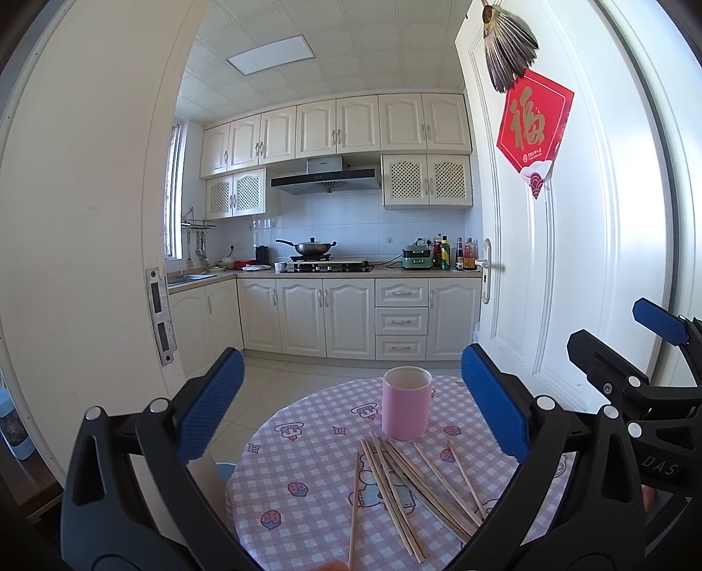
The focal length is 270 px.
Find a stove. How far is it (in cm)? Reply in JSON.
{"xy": [306, 264], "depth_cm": 225.7}
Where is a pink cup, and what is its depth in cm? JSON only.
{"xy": [400, 415], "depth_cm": 38.0}
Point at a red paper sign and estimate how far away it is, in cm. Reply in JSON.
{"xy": [537, 106], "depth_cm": 49.5}
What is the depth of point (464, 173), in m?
2.039
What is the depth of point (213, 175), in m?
2.366
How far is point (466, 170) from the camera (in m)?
2.030
